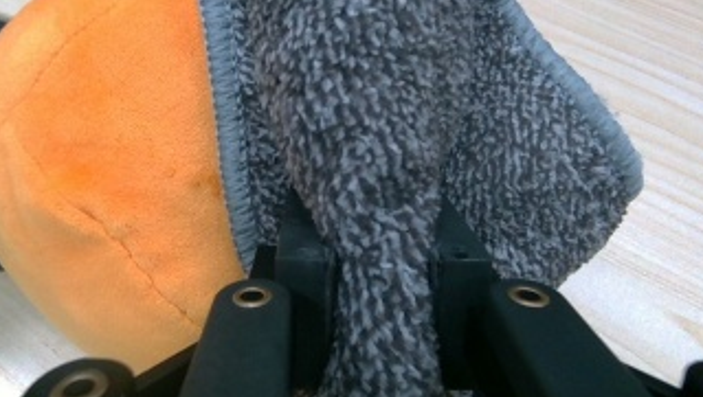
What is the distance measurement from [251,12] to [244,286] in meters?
0.05

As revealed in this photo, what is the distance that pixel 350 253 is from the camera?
0.253 ft

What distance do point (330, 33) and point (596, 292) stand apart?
0.542 ft

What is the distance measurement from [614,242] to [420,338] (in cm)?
16.3

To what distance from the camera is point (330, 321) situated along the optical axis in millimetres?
77

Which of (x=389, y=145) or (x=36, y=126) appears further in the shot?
(x=36, y=126)

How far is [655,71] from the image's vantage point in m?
0.24

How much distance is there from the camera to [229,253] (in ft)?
0.33

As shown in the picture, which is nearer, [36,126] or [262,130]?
[262,130]

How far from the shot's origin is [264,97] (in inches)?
3.39

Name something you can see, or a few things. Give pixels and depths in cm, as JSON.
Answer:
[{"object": "grey cloth", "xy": [405, 101], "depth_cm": 7.9}]

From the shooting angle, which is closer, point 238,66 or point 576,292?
point 238,66

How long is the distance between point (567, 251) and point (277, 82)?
0.08 meters

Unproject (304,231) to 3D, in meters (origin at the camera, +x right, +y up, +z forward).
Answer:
(-0.008, -0.006, 0.082)

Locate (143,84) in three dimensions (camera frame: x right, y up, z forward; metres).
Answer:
(-0.052, 0.029, 0.115)

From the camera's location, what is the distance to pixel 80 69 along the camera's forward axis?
0.367 feet

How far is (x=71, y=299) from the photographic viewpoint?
10.3 centimetres

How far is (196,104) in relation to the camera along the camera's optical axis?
3.89 inches
